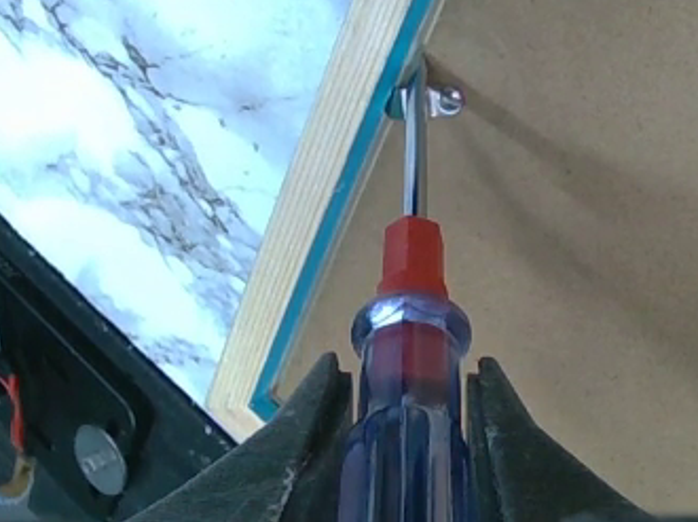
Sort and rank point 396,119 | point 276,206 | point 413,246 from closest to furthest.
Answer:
1. point 413,246
2. point 396,119
3. point 276,206

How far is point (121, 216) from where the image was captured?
0.998 ft

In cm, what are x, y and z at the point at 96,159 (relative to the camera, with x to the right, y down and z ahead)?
(-8.8, -3.6, 30.4)

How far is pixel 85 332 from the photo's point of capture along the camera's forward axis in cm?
34.0

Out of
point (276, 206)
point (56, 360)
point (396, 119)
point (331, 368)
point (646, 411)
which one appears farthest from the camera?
point (56, 360)

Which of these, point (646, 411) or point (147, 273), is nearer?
point (646, 411)

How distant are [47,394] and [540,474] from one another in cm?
30.2

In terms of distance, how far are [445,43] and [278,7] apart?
62 millimetres

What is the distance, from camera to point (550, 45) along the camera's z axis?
17.8 centimetres

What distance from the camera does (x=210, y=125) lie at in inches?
10.44

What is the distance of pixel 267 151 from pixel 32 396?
0.174 metres

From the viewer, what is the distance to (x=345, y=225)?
227mm

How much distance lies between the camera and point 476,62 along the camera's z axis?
19.1cm

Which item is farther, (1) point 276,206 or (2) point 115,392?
(2) point 115,392

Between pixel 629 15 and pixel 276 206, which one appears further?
pixel 276 206

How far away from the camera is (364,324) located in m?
0.141

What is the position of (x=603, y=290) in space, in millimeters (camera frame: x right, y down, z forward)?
(58, 7, 185)

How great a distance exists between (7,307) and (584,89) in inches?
10.37

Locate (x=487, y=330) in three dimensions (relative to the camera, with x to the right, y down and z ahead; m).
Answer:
(0.035, 0.018, 0.208)

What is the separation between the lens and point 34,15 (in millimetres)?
304

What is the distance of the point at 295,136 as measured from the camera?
0.803 ft

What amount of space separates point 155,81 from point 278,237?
0.075 meters
